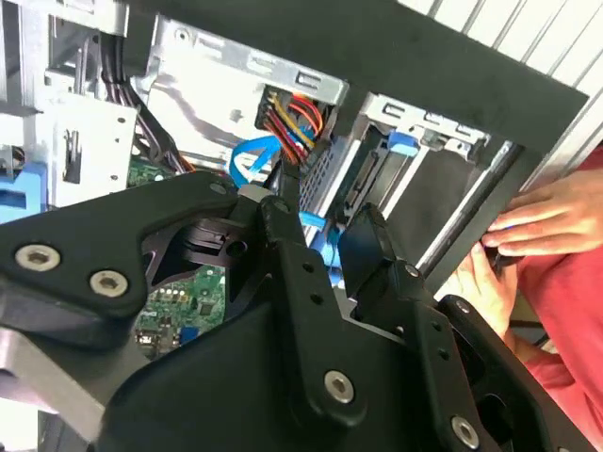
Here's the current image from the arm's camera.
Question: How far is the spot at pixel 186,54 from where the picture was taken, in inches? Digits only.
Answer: 5.9

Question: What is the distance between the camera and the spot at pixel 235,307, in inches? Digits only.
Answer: 4.1

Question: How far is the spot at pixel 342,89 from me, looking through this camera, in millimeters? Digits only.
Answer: 173

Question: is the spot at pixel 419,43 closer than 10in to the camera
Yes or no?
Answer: yes

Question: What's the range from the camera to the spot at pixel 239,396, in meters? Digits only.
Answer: 0.062

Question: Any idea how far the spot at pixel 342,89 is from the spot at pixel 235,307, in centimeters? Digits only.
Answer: 11.6

